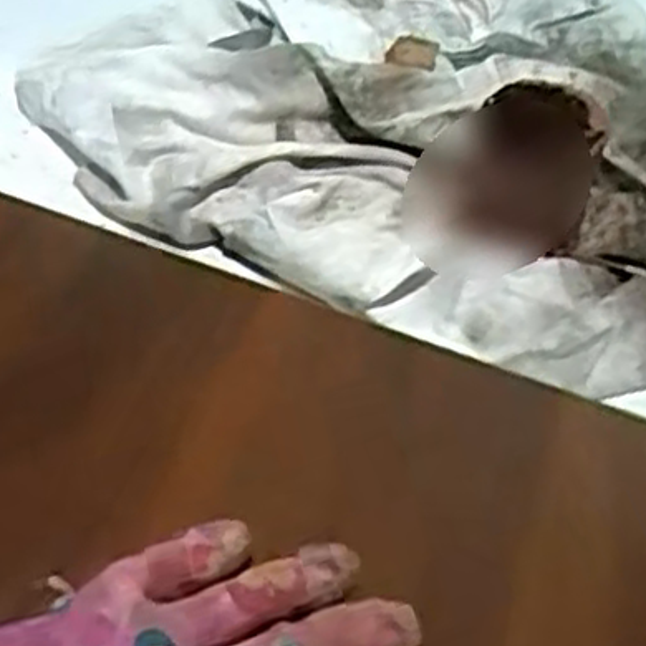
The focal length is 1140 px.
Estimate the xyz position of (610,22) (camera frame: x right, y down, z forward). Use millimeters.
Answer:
(166, -175, 672)

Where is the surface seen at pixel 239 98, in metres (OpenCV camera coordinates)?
(-0.042, -0.115, 0.577)

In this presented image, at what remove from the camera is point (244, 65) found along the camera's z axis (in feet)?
1.878

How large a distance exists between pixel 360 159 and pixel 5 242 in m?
0.186

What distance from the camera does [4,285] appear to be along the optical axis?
472mm

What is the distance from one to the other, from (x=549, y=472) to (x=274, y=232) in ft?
0.549

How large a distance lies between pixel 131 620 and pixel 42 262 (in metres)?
0.175

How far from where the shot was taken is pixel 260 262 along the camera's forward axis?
1.760 ft

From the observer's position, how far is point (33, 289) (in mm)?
472

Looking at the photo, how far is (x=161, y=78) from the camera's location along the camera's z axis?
22.86 inches

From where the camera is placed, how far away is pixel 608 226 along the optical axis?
57.5 cm

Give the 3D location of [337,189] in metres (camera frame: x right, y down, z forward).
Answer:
(0.007, -0.065, 0.559)

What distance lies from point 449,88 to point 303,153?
8.6 cm

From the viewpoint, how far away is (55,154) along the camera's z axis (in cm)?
59.1

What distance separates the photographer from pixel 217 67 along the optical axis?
57.7 cm

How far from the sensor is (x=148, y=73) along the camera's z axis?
0.584 m
